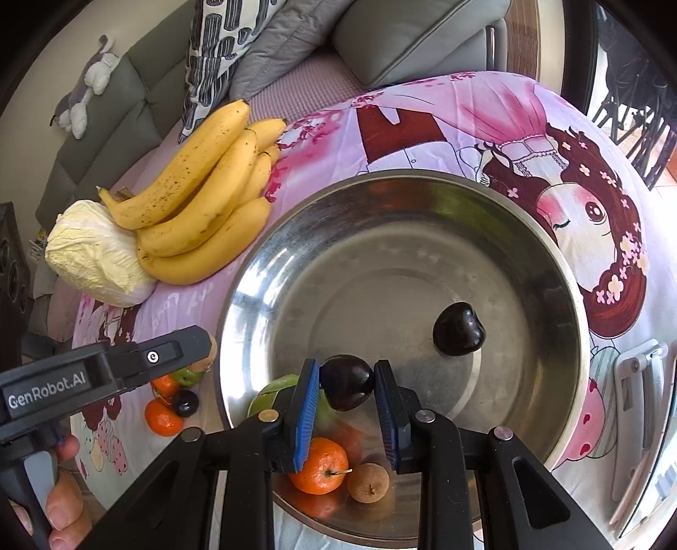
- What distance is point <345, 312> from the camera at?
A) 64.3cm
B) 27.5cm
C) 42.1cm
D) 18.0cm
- D
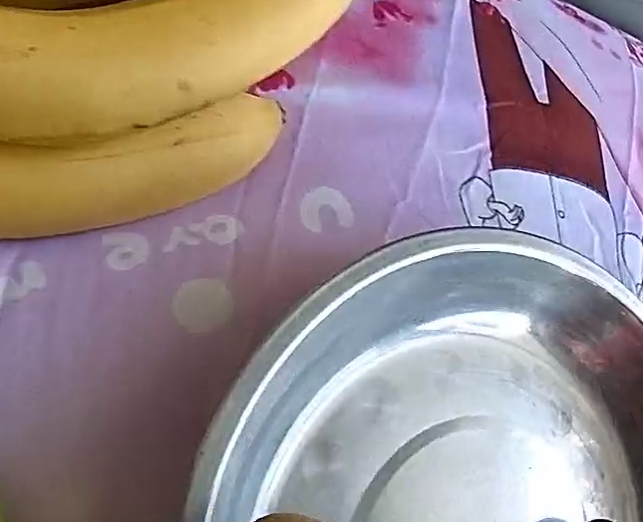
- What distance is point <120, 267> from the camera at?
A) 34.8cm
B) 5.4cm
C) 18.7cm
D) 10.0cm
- C
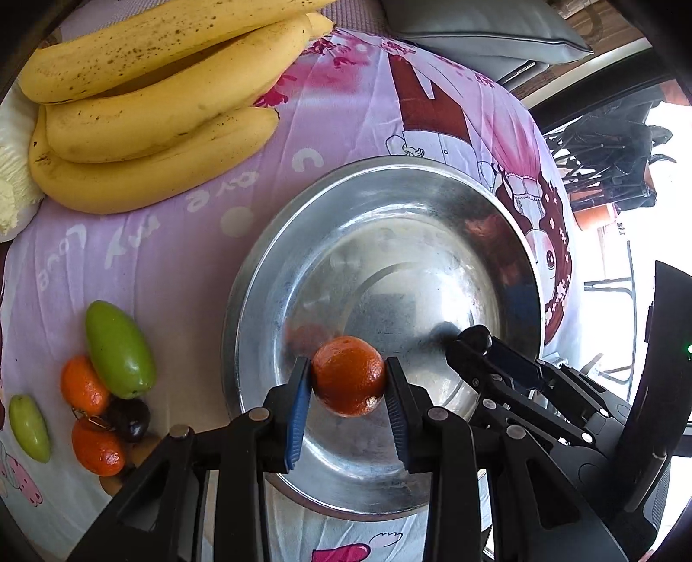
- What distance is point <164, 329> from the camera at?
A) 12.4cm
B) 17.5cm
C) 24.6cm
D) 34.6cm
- A
